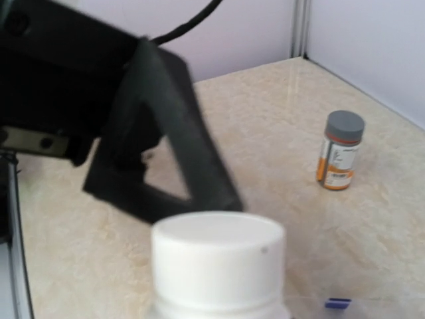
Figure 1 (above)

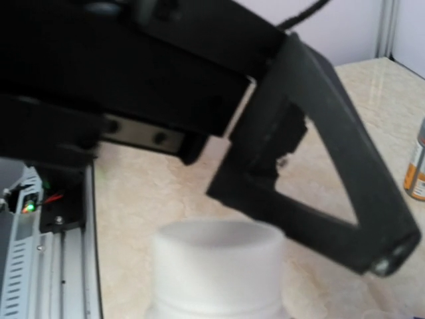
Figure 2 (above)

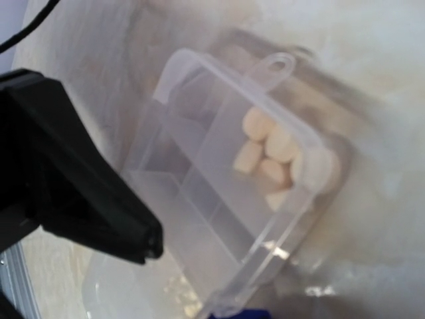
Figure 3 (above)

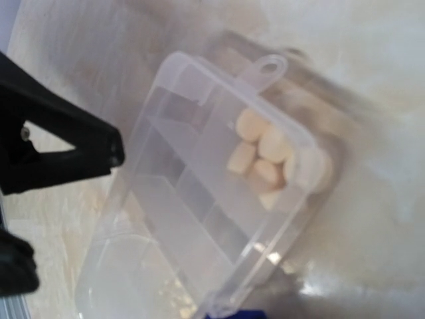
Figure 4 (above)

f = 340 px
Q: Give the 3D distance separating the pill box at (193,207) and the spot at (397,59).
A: Around 8.4cm.
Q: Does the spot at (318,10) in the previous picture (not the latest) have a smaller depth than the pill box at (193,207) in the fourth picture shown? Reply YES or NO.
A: YES.
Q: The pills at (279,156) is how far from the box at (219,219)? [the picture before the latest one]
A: Around 3.3cm.
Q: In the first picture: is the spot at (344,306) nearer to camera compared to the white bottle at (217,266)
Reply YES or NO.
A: NO.
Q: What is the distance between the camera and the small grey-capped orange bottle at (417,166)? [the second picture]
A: Around 39.4cm.
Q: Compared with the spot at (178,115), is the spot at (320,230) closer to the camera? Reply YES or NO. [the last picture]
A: YES.
